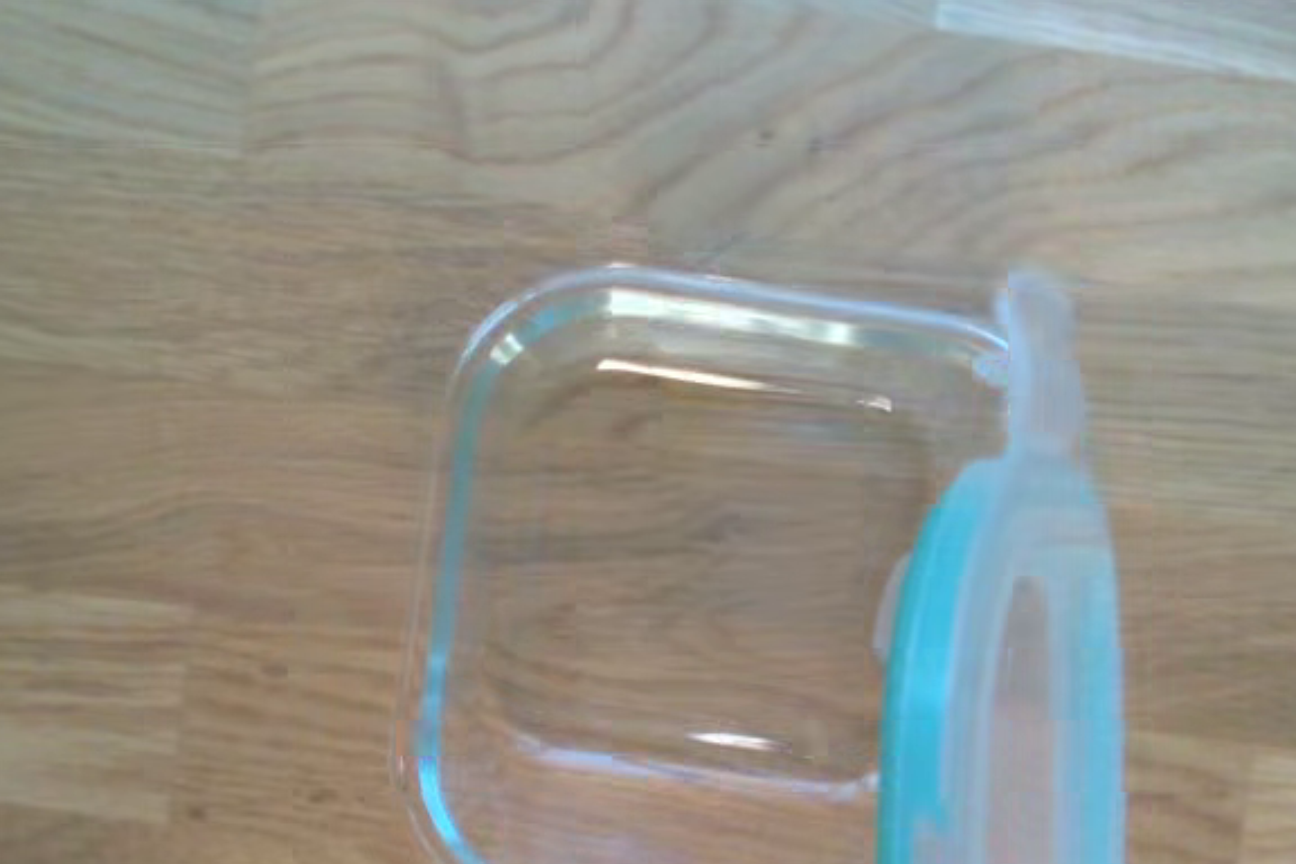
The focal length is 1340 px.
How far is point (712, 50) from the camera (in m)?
0.31
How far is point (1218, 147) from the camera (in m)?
0.32
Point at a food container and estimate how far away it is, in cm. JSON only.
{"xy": [768, 649], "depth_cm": 31.6}
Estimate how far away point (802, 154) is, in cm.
31.1
